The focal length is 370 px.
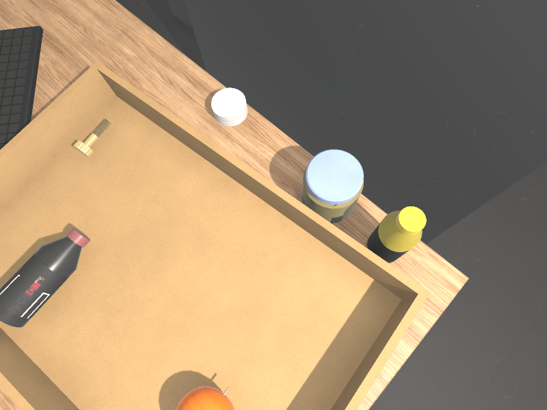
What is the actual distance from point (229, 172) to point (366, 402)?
37.3 centimetres

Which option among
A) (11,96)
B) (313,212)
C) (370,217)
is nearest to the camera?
(313,212)

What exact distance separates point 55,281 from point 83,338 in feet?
0.297

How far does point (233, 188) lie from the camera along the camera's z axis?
588 mm

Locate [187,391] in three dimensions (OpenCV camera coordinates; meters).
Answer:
(-0.114, 0.249, 0.494)

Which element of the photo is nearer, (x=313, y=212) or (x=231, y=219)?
(x=313, y=212)

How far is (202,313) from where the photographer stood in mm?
527

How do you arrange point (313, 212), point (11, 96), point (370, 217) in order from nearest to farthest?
point (313, 212) → point (370, 217) → point (11, 96)

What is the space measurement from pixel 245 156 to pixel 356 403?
1.267 ft

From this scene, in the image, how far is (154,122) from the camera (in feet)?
2.081

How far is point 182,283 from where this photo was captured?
0.542m

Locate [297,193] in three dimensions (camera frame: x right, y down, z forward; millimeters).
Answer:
(37, -19, 584)

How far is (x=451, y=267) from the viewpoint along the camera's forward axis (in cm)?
53.5

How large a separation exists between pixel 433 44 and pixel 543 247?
1.172m

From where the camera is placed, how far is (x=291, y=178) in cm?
59.3

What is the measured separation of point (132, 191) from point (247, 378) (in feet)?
1.092

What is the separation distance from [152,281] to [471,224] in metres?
1.361

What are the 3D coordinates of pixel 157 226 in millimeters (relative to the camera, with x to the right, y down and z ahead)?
(-179, 33, 573)

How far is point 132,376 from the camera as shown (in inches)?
19.80

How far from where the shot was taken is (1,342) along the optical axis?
1.644 feet

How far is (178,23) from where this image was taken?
1915 millimetres

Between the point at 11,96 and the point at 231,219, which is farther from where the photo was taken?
the point at 11,96
